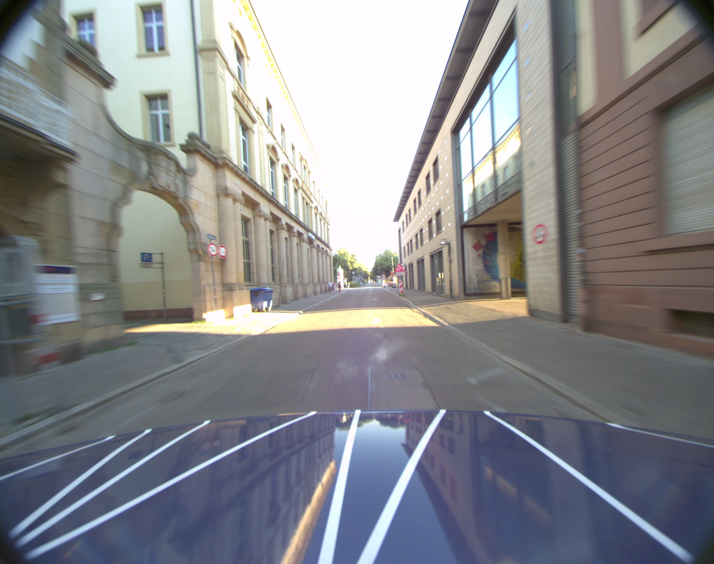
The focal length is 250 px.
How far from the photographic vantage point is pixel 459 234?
45.8ft

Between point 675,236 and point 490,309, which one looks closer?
point 675,236

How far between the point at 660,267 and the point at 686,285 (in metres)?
0.46

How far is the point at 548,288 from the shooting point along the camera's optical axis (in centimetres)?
689

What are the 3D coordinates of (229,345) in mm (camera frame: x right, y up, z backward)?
(-3846, -1797, -7479)

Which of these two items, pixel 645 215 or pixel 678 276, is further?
pixel 645 215

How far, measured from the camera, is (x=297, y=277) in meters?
21.9

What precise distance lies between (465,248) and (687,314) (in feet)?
34.4

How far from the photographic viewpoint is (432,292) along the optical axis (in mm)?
20537

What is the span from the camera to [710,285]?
356 centimetres

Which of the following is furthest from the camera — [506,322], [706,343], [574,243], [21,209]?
[506,322]

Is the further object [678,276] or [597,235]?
[597,235]

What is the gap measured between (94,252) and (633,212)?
38.5 feet

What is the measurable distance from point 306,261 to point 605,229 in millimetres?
22346

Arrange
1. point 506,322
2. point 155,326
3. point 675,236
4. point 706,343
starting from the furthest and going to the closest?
1. point 155,326
2. point 506,322
3. point 675,236
4. point 706,343

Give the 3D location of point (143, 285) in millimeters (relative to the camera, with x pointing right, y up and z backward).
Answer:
(-9920, -36, -11584)

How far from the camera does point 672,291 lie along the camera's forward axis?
4.03 meters

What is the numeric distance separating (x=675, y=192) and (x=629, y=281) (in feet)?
5.09

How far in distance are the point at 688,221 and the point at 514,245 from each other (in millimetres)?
10482

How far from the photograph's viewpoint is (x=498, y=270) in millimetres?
13882

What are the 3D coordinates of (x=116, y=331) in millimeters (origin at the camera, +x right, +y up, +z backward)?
(-6378, -1223, -6623)

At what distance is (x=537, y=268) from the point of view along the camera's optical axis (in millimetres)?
7313

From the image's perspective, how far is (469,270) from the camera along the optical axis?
45.9ft
